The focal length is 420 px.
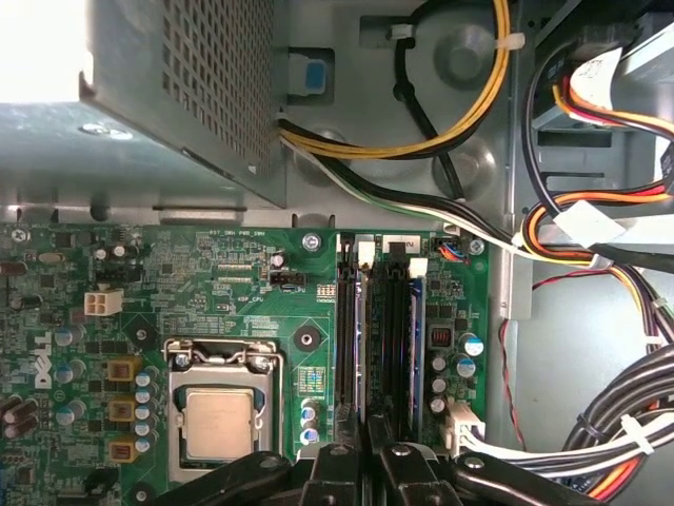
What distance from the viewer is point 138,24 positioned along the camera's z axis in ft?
0.18

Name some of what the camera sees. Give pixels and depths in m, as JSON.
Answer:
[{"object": "square metal processor socket", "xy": [216, 423], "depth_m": 0.183}, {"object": "perforated grey metal power-supply box", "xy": [180, 117], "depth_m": 0.070}, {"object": "green motherboard", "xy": [233, 278], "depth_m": 0.187}]

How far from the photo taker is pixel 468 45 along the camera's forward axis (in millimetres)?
190

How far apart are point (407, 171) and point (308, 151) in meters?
0.05

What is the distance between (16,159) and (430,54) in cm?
17.1

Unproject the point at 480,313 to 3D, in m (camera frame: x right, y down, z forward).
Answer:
(0.065, 0.024, 0.186)

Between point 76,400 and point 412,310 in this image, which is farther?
point 76,400

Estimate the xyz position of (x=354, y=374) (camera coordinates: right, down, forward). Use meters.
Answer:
(0.008, 0.047, 0.170)

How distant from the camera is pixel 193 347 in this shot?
185 millimetres

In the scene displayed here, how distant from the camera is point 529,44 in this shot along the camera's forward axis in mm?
184

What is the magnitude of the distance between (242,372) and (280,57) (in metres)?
0.13

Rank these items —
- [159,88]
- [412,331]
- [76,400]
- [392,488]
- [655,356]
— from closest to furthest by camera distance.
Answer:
1. [159,88]
2. [392,488]
3. [655,356]
4. [412,331]
5. [76,400]

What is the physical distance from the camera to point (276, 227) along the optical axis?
187mm

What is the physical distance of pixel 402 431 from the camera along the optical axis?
170 mm

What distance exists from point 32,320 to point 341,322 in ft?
0.47

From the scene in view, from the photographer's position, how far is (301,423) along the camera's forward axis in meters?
0.19

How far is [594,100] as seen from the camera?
126 millimetres

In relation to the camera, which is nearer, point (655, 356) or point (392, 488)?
point (392, 488)
